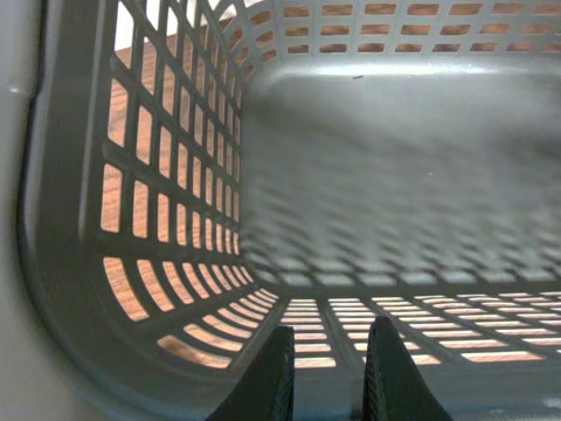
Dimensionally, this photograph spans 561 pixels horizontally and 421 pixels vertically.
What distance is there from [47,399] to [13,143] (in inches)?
2.69

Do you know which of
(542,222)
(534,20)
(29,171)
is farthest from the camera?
(542,222)

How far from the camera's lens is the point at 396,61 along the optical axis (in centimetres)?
35.9

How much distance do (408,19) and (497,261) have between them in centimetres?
22.5

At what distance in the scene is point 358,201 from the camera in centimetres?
34.5

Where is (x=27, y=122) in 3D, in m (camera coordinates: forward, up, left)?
(0.114, 0.026, 0.073)

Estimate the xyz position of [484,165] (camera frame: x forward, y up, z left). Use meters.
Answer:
(0.347, 0.043, -0.194)

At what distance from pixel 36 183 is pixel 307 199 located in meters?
0.252

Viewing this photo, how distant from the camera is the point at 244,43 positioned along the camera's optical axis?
320 mm

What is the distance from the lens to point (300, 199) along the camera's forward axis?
34.7cm

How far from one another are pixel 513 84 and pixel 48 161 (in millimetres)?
402

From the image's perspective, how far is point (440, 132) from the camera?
1.162 ft

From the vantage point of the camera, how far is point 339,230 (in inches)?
13.40

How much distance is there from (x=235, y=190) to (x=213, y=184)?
0.050 metres

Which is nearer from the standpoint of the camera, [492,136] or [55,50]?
[55,50]

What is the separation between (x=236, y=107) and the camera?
1.121ft

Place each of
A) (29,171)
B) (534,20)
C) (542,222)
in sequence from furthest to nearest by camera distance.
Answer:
(542,222)
(534,20)
(29,171)

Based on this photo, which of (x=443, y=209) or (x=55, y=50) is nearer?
(x=55, y=50)

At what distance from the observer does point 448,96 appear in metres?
0.360

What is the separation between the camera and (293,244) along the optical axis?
0.339 meters

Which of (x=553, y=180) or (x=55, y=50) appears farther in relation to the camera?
(x=553, y=180)

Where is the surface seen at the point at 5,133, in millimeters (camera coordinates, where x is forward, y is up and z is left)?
(110, 21, 76)
